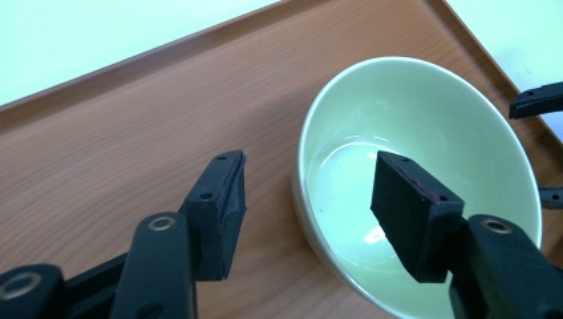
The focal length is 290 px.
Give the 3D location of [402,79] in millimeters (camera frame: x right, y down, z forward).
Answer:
(64, -43, 152)

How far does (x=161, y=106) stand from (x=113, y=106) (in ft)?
0.084

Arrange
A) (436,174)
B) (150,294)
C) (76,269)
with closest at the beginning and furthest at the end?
(150,294), (76,269), (436,174)

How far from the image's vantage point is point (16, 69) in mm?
155

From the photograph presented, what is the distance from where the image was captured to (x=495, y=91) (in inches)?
9.73

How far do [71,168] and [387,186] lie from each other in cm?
15.4

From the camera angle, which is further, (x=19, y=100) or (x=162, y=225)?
(x=19, y=100)

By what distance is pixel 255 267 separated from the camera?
15.9cm

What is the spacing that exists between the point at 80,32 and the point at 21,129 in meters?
0.066

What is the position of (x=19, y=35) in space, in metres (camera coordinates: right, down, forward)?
(-0.147, -0.070, 0.161)

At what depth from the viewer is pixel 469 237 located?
6.7 cm

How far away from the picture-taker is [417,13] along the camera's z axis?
25.4 cm

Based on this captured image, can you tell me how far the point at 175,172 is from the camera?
16.2 cm

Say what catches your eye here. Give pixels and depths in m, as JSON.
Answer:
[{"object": "green bowl", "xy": [457, 145], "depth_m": 0.167}, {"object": "wooden tray", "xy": [120, 160], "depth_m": 0.156}]

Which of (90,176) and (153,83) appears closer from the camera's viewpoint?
(90,176)

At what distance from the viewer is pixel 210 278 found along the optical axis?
0.079 meters

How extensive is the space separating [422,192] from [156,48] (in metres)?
0.165

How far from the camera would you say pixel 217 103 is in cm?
18.1
